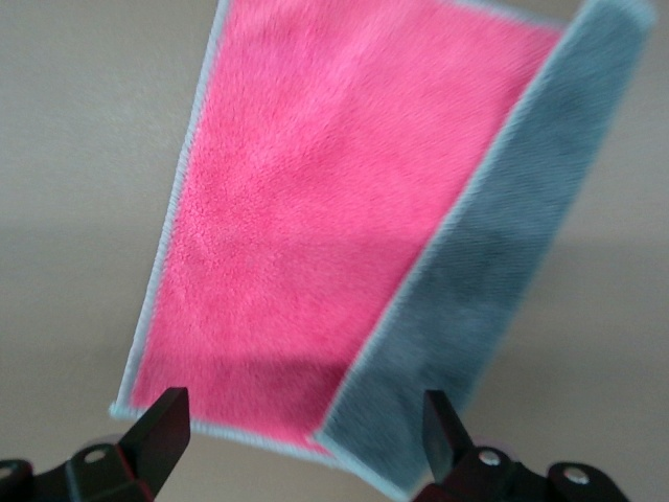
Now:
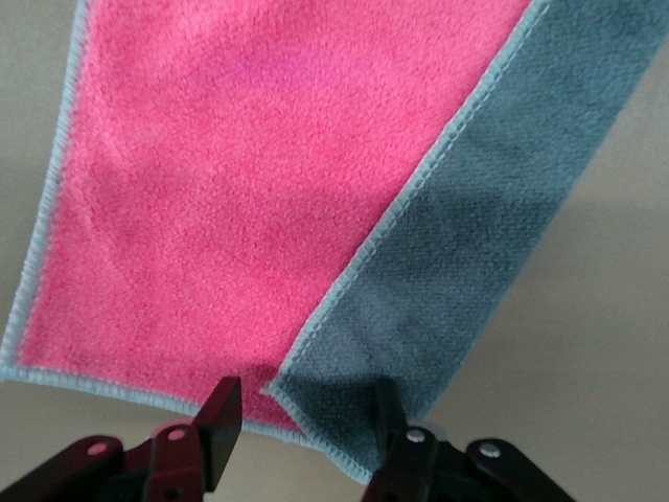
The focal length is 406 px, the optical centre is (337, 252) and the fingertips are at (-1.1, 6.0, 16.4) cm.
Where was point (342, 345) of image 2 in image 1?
[378, 391]
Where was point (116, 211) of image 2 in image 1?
[202, 289]
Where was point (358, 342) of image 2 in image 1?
[390, 387]
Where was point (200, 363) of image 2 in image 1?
[262, 402]
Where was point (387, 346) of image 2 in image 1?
[414, 388]
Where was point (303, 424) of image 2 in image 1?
[346, 457]
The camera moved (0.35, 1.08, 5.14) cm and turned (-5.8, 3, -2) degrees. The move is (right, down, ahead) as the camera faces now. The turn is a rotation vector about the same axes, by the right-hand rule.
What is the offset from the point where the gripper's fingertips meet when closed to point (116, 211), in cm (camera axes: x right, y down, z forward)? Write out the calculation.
Match in image 1: (202, 289)
Lens distortion: small
Corrected for the turn = (202, 289) rotated by (5.8, -3, 2) degrees = (178, 243)
Parallax in x = 178 − 116 = 62 px
Pixels from centre = 178 − 337 = -159 px
Depth = (focal length × move right − pixels from centre × move ahead) / parallax = (406 × 0.35 − (-159) × 5.14) / 62 = (142.1 − (-817.26)) / 62 = 959.36 / 62 = 15.5 cm
Right of the camera = (x − centre x) × depth / focal length = (116 − 337) × 15.5 / 406 = -8.4 cm
Down from the camera = (y − centre y) × depth / focal length = (211 − 252) × 15.5 / 406 = -1.6 cm
From the fingertips = (right, down, depth) − fingertips = (-8.4, -1.6, 15.5) − (-1.1, 6.0, 16.4) = (-7.3, -7.6, -0.9) cm
Between the fingers? no
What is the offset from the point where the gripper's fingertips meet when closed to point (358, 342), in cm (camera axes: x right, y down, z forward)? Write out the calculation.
Match in image 1: (390, 387)
Lens distortion: small
Corrected for the turn = (390, 387) rotated by (5.8, -3, 2) degrees = (363, 343)
Parallax in x = 363 − 358 = 5 px, too small to triangulate
Depth ≈ 15.8 cm
Right of the camera = (x − centre x) × depth / focal length = (358 − 337) × 15.8 / 406 = 0.8 cm
Down from the camera = (y − centre y) × depth / focal length = (342 − 252) × 15.8 / 406 = 3.5 cm
From the fingertips = (right, down, depth) − fingertips = (0.8, 3.5, 15.8) − (-1.1, 6.0, 16.4) = (1.9, -2.5, -0.6) cm
Between the fingers? no
